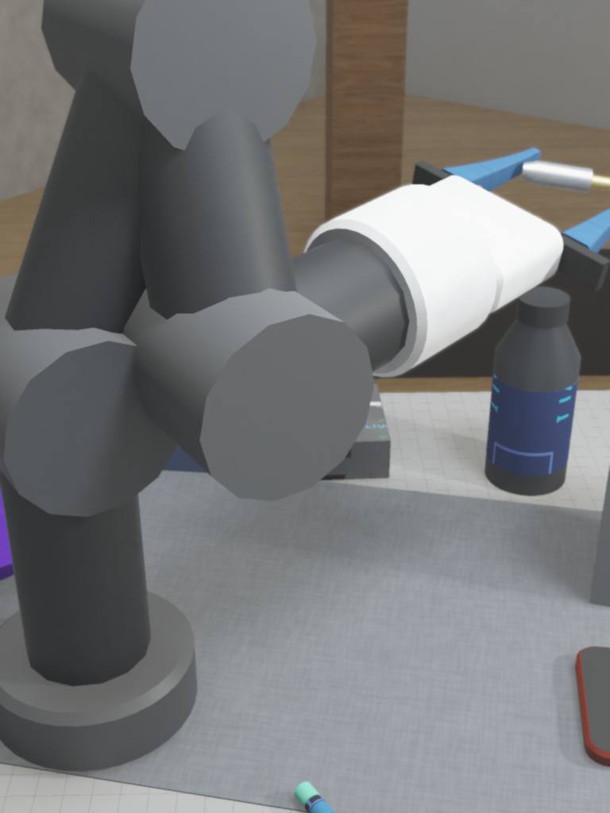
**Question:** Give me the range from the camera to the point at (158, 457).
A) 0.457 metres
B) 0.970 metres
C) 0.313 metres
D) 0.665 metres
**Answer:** A

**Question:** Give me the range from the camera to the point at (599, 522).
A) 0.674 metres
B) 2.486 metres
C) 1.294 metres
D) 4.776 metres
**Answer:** A

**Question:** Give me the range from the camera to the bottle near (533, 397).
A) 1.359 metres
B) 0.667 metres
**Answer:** B

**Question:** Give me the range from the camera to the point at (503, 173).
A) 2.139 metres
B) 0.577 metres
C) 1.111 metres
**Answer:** B

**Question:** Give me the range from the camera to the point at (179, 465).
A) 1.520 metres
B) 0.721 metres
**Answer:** B

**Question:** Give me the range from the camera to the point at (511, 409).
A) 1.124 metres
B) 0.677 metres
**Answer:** B

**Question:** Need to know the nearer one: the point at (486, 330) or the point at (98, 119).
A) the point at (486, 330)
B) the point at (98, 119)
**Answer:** B

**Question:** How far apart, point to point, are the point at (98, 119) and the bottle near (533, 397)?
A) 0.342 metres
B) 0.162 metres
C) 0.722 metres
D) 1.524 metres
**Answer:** A

